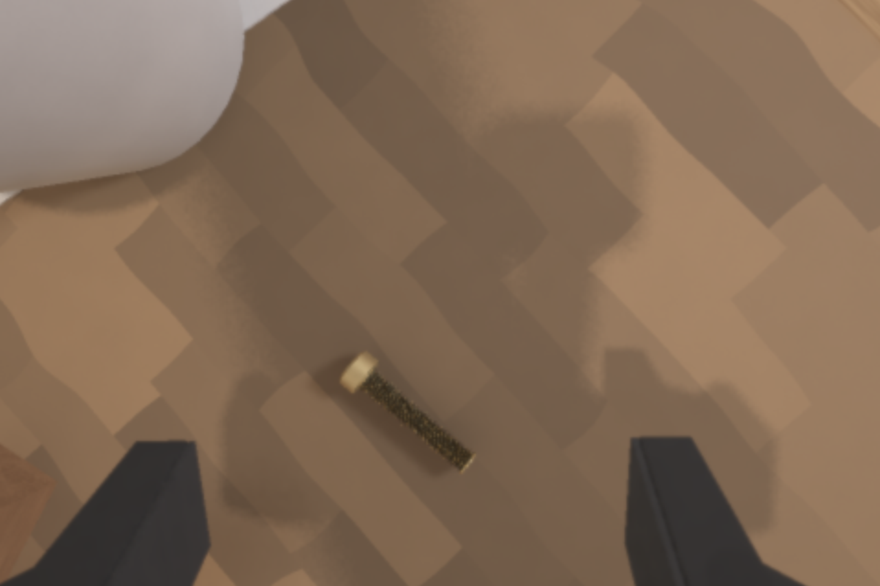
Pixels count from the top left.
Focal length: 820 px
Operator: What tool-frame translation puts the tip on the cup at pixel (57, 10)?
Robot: Left by 1.9 in, up by 2.6 in, forward by 0.7 in
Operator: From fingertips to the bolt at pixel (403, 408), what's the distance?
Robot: Around 2.6 in
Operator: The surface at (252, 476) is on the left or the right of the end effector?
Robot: Left
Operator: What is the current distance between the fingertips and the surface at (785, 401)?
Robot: Around 3.8 in
